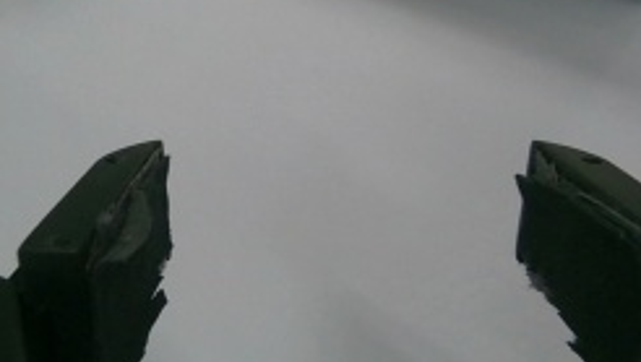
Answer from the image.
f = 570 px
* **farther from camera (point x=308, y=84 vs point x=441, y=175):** point x=308, y=84
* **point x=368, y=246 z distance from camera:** 193 mm
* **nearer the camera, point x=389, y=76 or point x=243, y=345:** point x=243, y=345
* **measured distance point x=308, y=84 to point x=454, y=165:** 70 mm
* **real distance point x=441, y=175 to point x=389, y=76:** 50 mm
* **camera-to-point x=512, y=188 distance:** 192 mm
